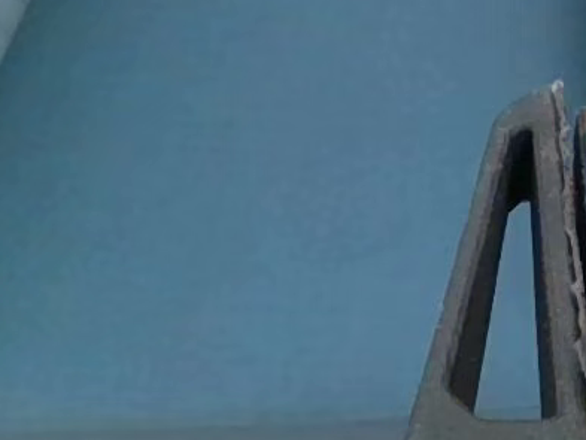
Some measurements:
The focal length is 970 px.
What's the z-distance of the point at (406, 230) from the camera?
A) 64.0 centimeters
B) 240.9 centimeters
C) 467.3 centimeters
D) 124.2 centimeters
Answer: A) 64.0 centimeters
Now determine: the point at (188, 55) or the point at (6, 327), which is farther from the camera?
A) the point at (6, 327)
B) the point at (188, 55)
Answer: B) the point at (188, 55)
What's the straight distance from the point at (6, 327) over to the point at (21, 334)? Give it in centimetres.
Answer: 1.4 centimeters
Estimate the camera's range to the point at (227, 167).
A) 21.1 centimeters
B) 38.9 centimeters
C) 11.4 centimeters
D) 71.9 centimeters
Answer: D) 71.9 centimeters
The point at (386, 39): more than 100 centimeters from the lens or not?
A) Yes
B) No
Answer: B) No
